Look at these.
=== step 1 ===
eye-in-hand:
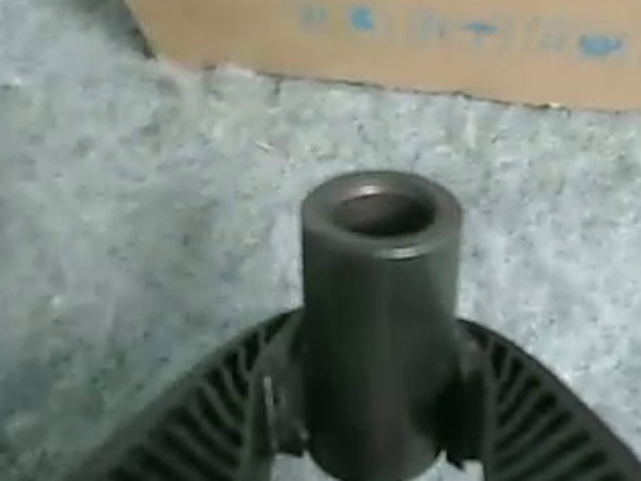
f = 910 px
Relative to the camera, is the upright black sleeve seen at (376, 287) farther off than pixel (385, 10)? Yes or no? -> No
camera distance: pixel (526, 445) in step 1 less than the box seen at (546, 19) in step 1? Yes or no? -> Yes
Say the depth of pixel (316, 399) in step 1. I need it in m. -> About 0.118m
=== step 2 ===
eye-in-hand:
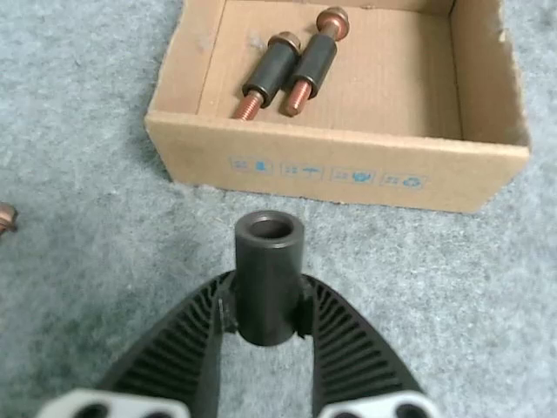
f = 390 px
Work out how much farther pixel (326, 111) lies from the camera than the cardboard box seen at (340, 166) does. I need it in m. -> About 0.054m
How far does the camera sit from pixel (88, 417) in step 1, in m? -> About 0.175m
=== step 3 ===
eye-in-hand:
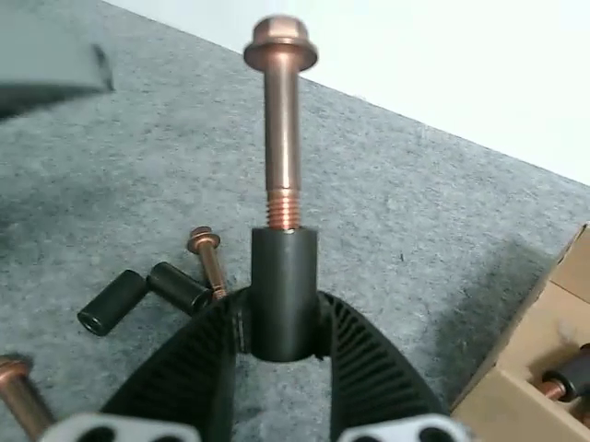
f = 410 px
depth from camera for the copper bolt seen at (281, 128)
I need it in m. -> About 0.122m
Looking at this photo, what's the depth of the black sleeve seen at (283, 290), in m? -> About 0.114m
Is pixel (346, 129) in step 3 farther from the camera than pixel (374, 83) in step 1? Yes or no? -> Yes
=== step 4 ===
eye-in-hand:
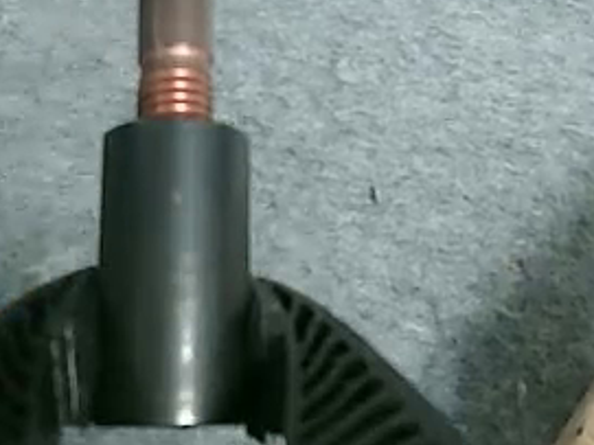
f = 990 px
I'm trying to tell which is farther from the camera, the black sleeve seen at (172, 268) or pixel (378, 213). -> Pixel (378, 213)
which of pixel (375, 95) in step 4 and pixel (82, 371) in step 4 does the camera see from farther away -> Pixel (375, 95) in step 4
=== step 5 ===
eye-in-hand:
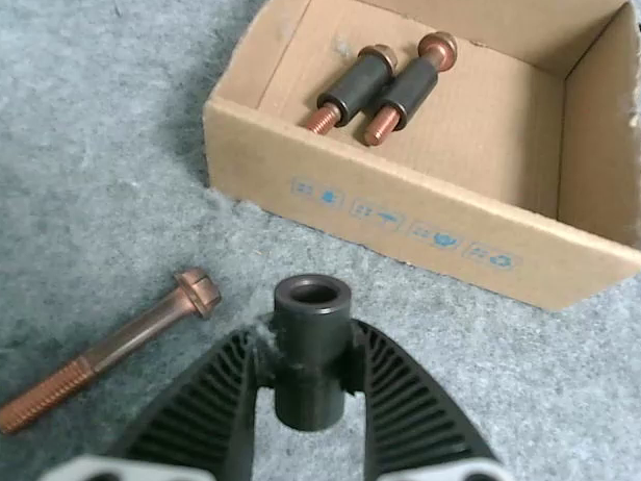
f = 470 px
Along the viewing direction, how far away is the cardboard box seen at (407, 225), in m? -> About 0.168m
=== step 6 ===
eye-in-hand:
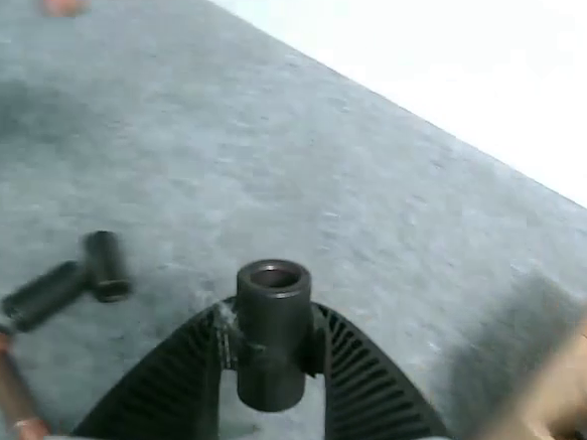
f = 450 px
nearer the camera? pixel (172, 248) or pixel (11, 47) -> Pixel (172, 248)
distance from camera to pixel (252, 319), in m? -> About 0.106m
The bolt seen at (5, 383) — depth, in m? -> About 0.177m
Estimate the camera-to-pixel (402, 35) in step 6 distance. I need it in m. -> About 0.433m
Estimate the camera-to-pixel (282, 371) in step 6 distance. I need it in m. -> About 0.111m
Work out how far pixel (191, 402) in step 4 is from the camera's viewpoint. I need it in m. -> About 0.116m
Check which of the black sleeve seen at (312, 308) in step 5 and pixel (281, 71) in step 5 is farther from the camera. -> Pixel (281, 71) in step 5
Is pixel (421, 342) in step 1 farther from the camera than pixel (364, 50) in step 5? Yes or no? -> No
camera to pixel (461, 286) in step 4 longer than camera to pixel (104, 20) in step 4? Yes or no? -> No
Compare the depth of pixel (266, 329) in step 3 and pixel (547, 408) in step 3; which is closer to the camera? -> Pixel (266, 329) in step 3
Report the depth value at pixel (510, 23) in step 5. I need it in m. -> About 0.245m
